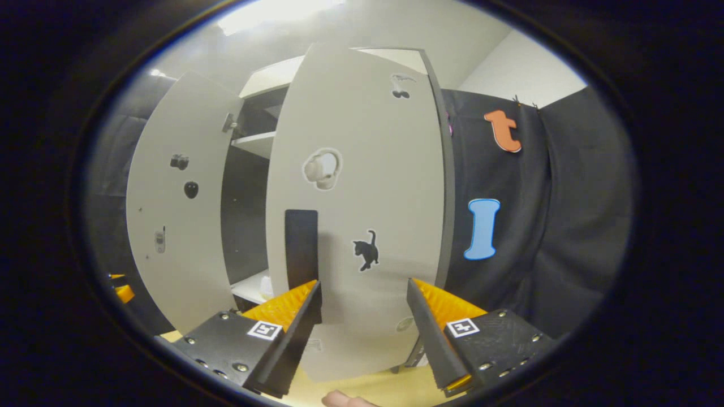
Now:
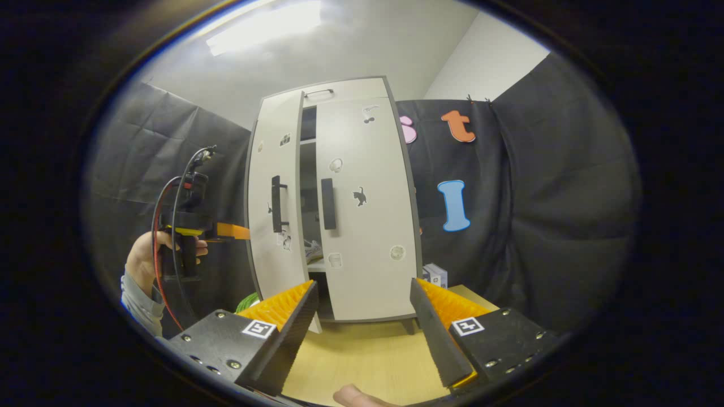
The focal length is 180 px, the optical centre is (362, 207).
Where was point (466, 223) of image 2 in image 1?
[491, 251]
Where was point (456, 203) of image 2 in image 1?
[486, 227]
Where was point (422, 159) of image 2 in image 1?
[455, 165]
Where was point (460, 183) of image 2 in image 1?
[496, 203]
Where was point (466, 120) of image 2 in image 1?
[512, 124]
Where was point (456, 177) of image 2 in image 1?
[492, 195]
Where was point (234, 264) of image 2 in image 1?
hidden
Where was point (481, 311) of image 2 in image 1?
on the gripper
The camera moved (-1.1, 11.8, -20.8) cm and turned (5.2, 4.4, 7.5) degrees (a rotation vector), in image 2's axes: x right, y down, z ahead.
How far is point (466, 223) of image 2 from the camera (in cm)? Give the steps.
Match in image 1: (491, 251)
Lens distortion: too large to triangulate
Depth by eye ≈ 89.5 cm
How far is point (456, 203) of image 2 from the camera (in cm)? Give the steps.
Match in image 1: (486, 227)
Lens distortion: too large to triangulate
Depth by eye ≈ 91.1 cm
